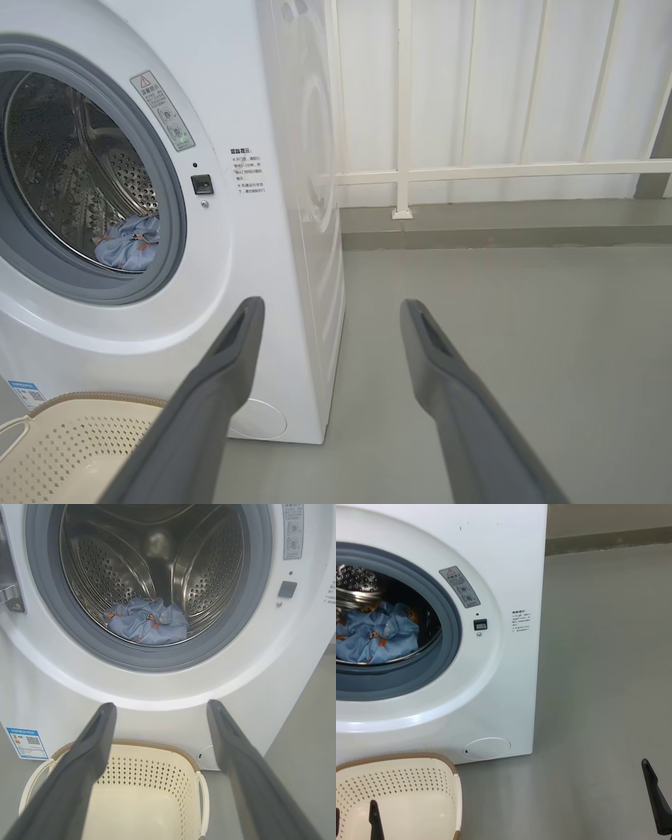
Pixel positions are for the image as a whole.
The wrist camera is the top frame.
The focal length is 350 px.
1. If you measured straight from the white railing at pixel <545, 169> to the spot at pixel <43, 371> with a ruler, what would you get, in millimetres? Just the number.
1333
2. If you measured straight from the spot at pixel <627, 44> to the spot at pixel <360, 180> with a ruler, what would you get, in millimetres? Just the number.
829
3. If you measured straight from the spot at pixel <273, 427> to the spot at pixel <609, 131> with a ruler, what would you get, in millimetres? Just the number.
1250
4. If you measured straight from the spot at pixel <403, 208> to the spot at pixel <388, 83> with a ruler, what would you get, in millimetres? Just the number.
378
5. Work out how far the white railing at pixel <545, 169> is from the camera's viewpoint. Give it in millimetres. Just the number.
1071
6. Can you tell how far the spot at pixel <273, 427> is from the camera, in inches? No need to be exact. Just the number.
21
